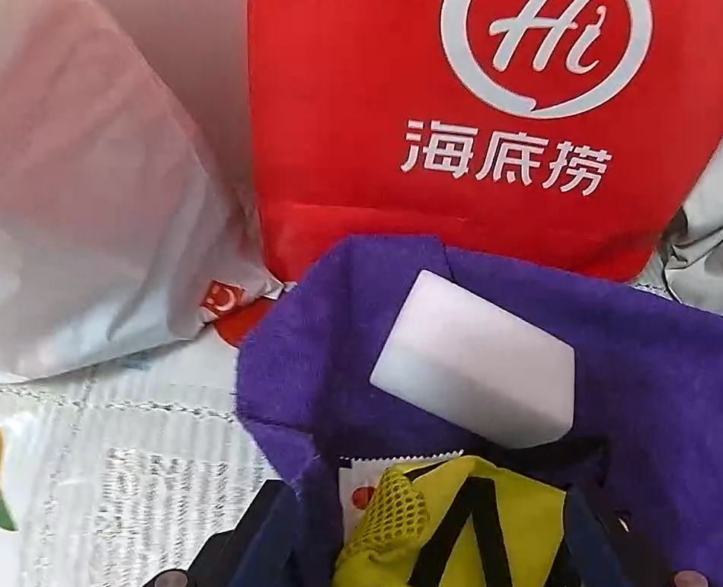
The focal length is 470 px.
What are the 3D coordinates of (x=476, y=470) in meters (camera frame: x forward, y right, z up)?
(0.162, 0.042, -0.066)

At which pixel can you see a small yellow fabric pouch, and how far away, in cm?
[483,569], 14.0 cm

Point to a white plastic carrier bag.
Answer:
(19, 142)

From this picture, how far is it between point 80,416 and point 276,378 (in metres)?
0.111

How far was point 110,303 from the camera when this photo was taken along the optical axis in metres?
0.180

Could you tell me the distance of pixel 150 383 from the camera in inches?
8.20

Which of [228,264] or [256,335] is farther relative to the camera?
[228,264]

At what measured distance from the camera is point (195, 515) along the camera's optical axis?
6.67 inches

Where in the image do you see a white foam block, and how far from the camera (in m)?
(477,357), 0.179 m

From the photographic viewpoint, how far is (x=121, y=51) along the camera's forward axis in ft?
0.477

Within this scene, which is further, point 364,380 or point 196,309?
point 196,309

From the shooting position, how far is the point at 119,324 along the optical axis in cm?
18.7

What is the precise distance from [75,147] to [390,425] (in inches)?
6.52

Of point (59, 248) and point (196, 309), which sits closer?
point (59, 248)

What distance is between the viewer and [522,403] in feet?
0.562

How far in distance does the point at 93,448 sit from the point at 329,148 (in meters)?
0.171

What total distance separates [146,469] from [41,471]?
59 mm

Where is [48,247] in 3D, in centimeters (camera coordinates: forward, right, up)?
(13.9, -11.2, 2.1)

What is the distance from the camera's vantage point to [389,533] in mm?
140

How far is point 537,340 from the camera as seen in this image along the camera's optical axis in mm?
193
